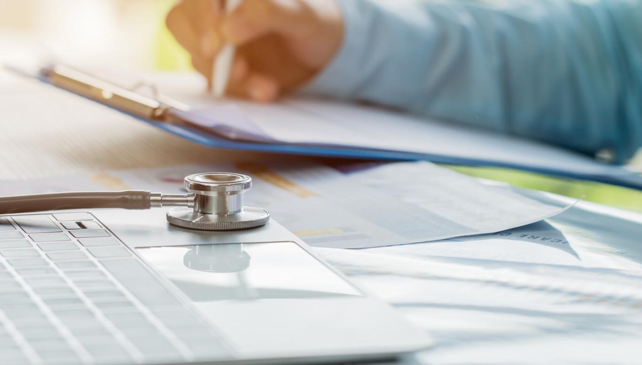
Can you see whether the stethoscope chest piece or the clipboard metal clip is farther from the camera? The clipboard metal clip
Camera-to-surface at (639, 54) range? 38.5 inches
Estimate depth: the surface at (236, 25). 34.3 inches
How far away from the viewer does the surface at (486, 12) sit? 39.6 inches
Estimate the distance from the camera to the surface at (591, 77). 38.6 inches
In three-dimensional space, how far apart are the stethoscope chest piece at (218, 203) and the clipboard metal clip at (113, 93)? 7.9 inches
